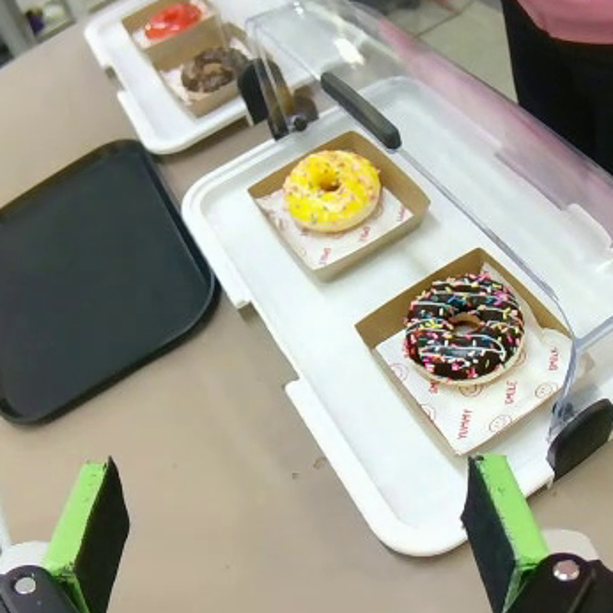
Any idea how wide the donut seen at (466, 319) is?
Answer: 3.6 inches.
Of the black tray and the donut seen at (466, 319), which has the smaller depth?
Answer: The donut.
